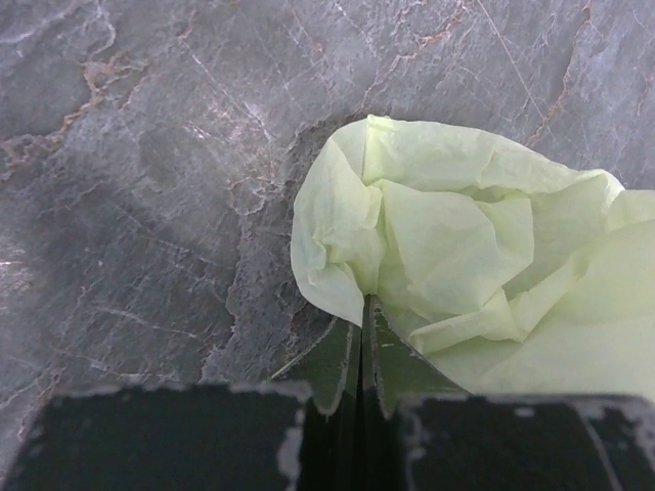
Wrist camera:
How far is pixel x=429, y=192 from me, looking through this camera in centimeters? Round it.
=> 14
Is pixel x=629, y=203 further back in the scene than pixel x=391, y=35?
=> Yes
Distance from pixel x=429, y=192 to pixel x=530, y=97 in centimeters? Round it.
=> 6
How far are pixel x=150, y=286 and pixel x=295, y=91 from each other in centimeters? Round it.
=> 7
